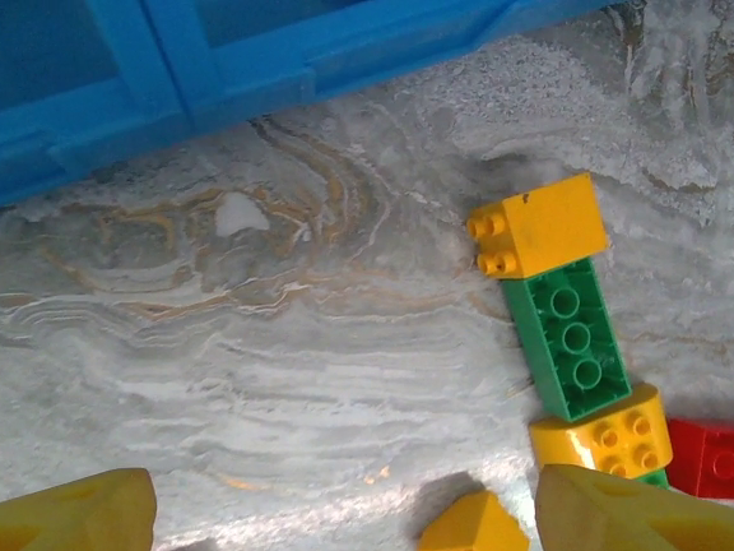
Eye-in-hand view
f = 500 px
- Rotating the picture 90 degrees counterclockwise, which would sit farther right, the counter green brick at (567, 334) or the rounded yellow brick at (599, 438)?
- the rounded yellow brick
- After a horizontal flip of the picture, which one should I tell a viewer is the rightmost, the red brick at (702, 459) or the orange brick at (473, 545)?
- the orange brick
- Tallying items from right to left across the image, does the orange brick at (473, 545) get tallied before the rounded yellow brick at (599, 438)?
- no
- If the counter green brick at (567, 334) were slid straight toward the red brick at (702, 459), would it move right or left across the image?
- right
